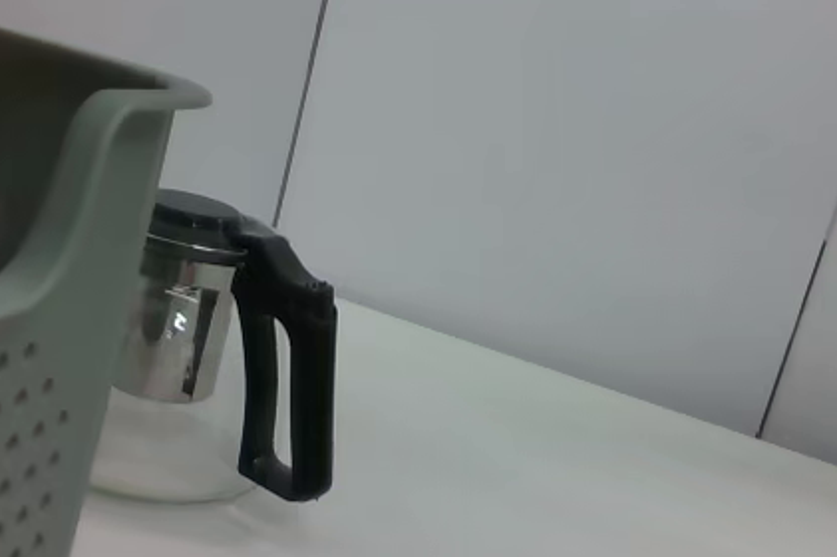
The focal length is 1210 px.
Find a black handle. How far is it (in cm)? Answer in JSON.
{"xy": [277, 287], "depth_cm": 47.9}
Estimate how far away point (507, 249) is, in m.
0.873
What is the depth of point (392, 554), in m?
0.516
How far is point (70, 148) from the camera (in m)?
0.229
